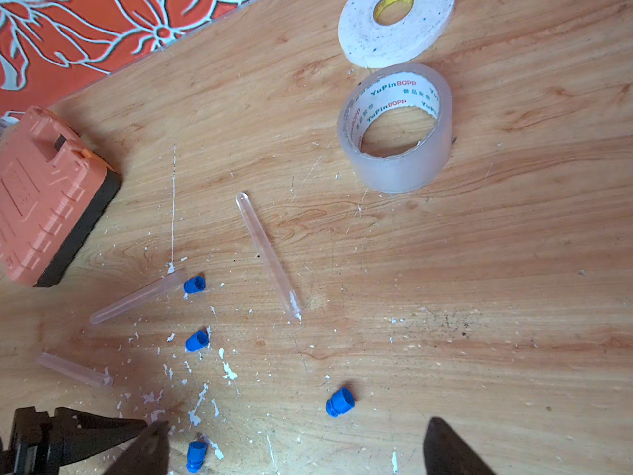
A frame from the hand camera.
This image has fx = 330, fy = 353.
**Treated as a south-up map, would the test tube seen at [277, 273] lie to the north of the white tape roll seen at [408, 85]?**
yes

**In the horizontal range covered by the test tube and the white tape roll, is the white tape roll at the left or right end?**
right

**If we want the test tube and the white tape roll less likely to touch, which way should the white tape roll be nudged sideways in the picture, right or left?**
right

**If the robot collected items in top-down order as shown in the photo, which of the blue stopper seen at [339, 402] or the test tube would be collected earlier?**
the test tube

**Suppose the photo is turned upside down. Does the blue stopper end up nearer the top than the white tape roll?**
yes

